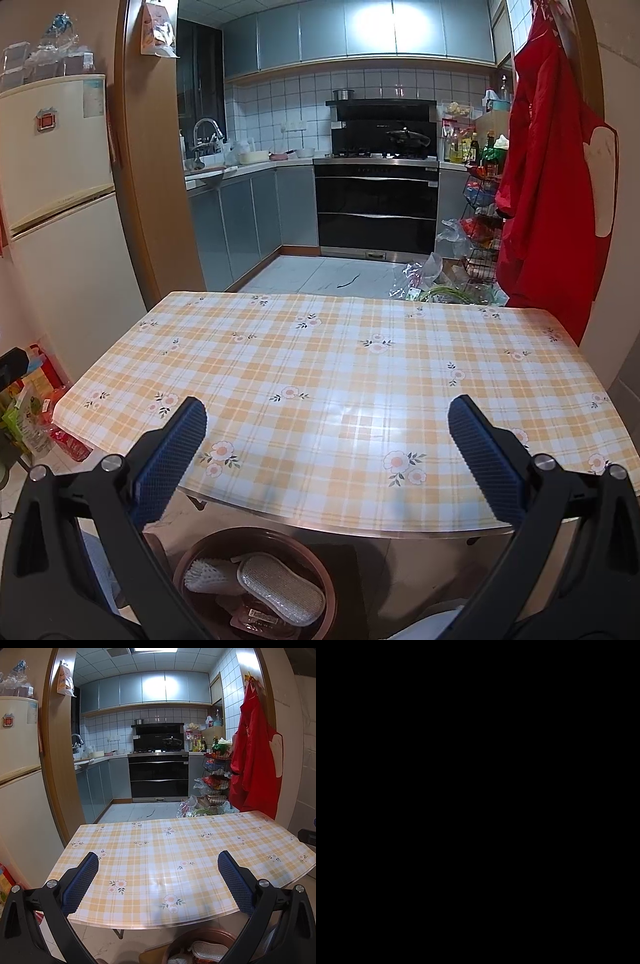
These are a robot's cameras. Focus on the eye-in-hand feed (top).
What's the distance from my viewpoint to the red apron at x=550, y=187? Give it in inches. 20.9 in
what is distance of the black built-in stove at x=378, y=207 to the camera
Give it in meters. 2.068 m
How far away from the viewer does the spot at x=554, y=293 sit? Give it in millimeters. 635 mm
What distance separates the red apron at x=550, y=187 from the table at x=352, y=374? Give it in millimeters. 659 mm
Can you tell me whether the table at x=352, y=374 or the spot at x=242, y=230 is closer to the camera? The table at x=352, y=374
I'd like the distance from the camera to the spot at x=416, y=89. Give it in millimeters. 1884 mm
